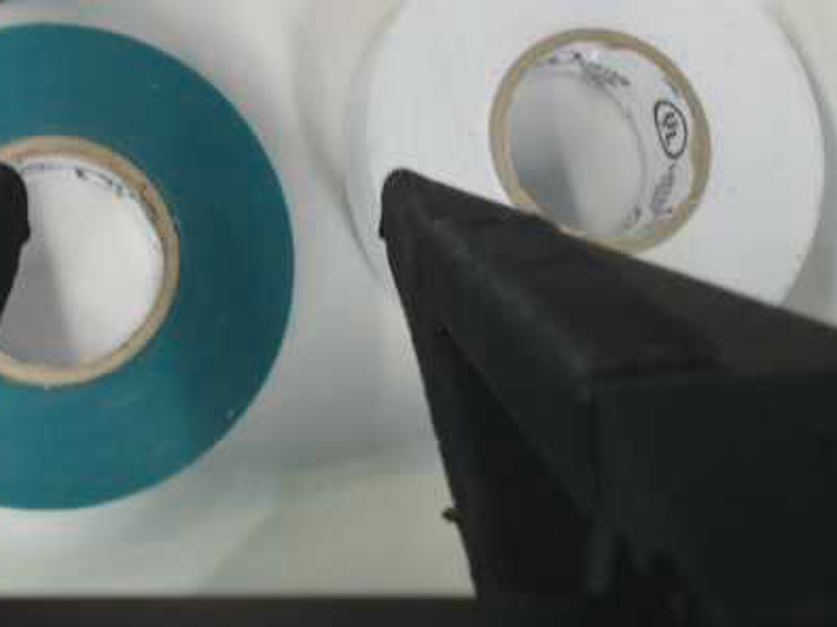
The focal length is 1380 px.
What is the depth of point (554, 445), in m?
0.11
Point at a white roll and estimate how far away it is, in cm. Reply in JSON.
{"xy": [579, 77], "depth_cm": 22.7}
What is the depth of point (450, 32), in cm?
21.8
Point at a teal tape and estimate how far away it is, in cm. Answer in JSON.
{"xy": [90, 443], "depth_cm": 19.5}
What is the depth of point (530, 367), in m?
0.11
